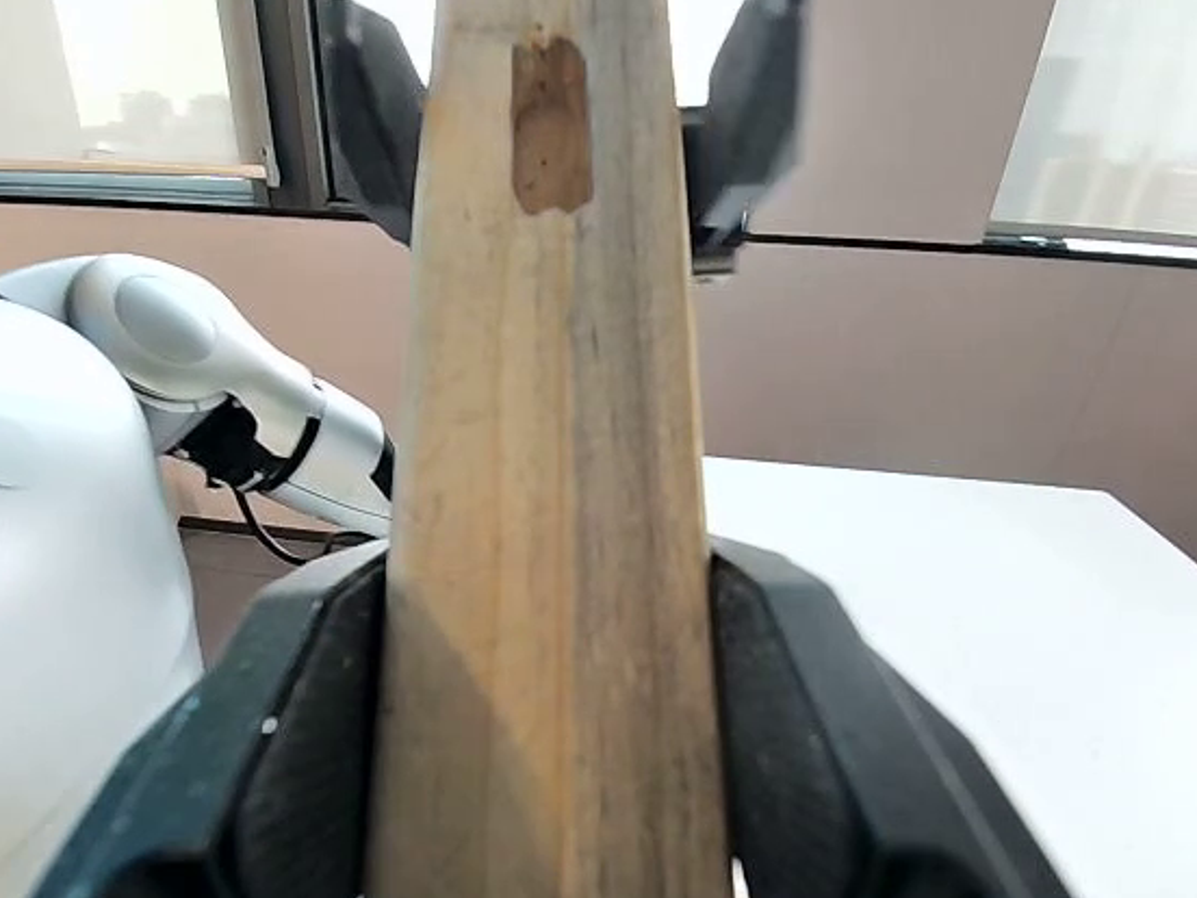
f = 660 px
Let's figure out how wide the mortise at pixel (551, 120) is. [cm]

1.2

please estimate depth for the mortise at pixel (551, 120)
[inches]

3.9

